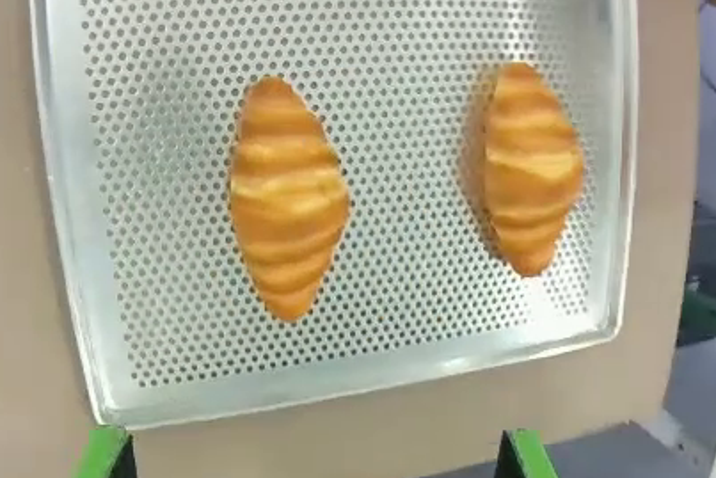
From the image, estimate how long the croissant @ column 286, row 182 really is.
Estimated 143 mm.

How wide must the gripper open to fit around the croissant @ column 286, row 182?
69 mm

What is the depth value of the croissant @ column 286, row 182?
I'd say 353 mm.

